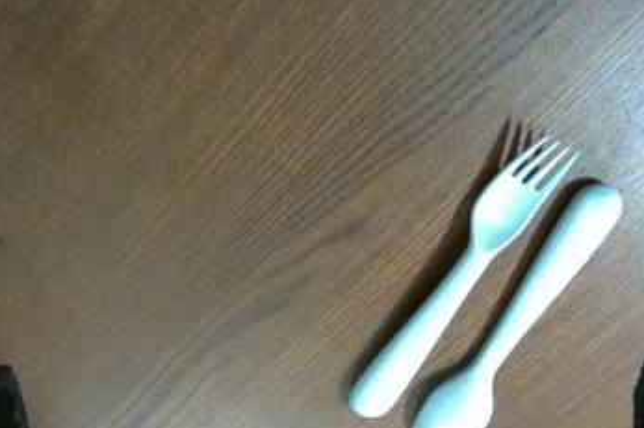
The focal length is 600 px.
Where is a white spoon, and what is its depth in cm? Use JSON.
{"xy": [457, 406], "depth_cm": 29.0}
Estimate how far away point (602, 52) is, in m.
0.24
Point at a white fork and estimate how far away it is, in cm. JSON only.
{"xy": [507, 206], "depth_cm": 25.4}
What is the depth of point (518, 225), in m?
0.26
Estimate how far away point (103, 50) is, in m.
0.24
